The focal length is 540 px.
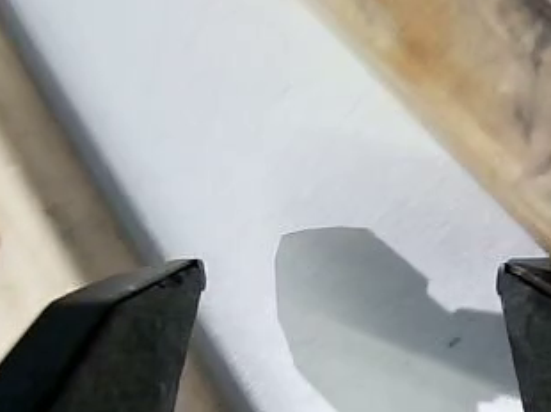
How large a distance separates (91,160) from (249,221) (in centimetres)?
5.2

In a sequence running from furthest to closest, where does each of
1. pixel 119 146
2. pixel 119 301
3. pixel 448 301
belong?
1. pixel 119 146
2. pixel 448 301
3. pixel 119 301

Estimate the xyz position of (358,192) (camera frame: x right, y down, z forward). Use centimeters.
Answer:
(1.8, -0.3, 11.9)

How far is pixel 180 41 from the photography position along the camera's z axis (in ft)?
0.48

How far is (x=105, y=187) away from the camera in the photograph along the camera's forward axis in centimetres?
15.3

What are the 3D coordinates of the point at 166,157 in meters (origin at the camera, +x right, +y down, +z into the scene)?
(-0.027, -0.012, 0.145)

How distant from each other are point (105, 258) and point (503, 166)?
9.7 cm

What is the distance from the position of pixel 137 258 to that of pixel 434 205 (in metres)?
0.08

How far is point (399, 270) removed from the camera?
0.11 m

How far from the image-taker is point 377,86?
119 millimetres

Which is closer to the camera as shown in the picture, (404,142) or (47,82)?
(404,142)

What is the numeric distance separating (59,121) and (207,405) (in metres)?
0.09

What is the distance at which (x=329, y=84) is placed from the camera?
0.12 meters

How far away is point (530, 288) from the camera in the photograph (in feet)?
0.23

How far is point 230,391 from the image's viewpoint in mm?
127

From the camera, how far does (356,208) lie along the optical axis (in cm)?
11.9

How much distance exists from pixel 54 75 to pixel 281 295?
0.09 metres

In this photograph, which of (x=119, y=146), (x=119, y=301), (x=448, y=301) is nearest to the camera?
(x=119, y=301)

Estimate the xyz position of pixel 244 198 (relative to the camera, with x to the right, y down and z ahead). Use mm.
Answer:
(-7, -2, 132)

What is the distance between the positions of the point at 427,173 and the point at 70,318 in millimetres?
73

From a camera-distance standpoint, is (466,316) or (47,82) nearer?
(466,316)

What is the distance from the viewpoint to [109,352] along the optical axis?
7.1 centimetres

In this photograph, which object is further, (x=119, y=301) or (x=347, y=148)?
(x=347, y=148)
